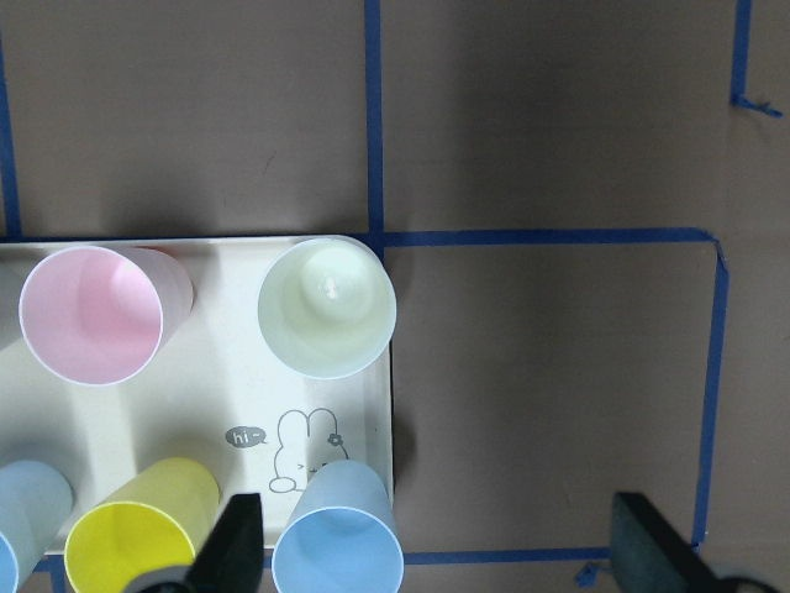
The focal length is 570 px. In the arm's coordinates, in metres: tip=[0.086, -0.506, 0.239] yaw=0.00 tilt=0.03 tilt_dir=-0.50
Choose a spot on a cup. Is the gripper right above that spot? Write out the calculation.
Cup: pixel (100, 308)
Going straight down, the gripper lands at: (408, 337)
Offset right in the image ≈ -0.194 m
Offset up in the image ≈ 0.030 m
Image right, in the arm's axes = (cos(yaw), sin(yaw)) = (cos(0.00), sin(0.00)) = (1.000, 0.000)
Image up, in the arm's axes = (-sin(yaw), cos(yaw)) = (0.000, 1.000)
Move = offset right × image right + offset up × image up = -0.194 × (1.000, 0.000) + 0.030 × (0.000, 1.000) = (-0.194, 0.030) m
New position = tip + move = (0.086, -0.506) + (-0.194, 0.030) = (-0.108, -0.476) m
Length of the move = √((-0.194)² + 0.030²) = 0.196 m
Lined up (within 0.02 m)? 0.196 ≥ 0.02, so no
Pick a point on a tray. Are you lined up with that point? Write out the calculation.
Tray: pixel (215, 400)
Going straight down, the gripper lands at: (408, 337)
Offset right in the image ≈ -0.134 m
Offset up in the image ≈ -0.041 m
Image right, in the arm's axes = (cos(yaw), sin(yaw)) = (cos(0.00), sin(0.00)) = (1.000, 0.000)
Image up, in the arm's axes = (-sin(yaw), cos(yaw)) = (0.000, 1.000)
Move = offset right × image right + offset up × image up = -0.134 × (1.000, 0.000) + (-0.041) × (0.000, 1.000) = (-0.134, -0.041) m
New position = tip + move = (0.086, -0.506) + (-0.134, -0.041) = (-0.048, -0.547) m
Length of the move = √((-0.134)² + (-0.041)²) = 0.140 m
Lined up (within 0.02 m)? 0.140 ≥ 0.02, so no
